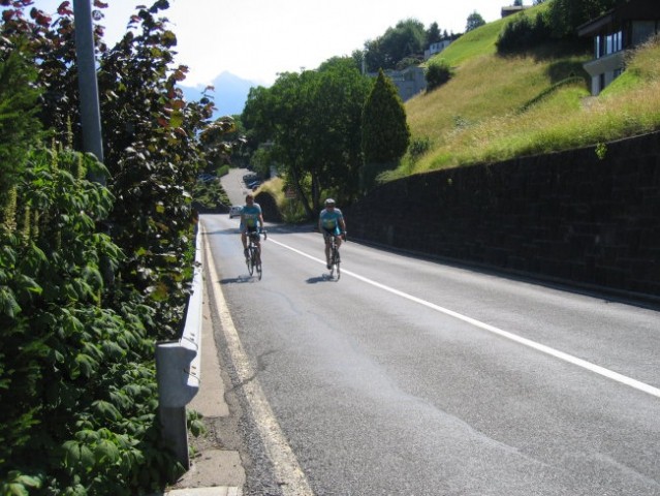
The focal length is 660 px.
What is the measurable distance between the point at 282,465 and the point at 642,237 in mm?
9421

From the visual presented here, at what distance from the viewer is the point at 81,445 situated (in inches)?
137

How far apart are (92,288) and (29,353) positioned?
65 centimetres

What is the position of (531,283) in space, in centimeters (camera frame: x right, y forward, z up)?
(429, 1404, -76)

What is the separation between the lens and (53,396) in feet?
11.6

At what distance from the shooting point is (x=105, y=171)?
4105mm

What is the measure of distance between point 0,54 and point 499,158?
51.7ft

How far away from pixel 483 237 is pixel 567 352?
1103 cm

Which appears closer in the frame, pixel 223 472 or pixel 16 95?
pixel 16 95

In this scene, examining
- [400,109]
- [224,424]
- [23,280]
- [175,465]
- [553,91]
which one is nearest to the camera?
[23,280]

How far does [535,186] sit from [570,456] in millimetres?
11937

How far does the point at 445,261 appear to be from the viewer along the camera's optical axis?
794 inches

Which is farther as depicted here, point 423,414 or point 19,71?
point 423,414

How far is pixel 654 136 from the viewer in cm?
1168

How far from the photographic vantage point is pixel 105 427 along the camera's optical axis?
155 inches

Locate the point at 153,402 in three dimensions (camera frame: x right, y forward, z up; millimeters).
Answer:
(-1165, 4348, -1018)

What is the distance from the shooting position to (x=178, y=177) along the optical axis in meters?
6.73

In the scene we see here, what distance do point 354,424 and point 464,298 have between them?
23.2ft

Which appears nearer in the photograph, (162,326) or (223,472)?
(223,472)

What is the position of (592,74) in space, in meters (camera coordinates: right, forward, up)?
(17.50, 43.97, 11.54)

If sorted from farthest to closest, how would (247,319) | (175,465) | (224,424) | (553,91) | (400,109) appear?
(553,91) → (400,109) → (247,319) → (224,424) → (175,465)

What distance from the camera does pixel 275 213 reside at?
66875 mm

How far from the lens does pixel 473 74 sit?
7244 centimetres
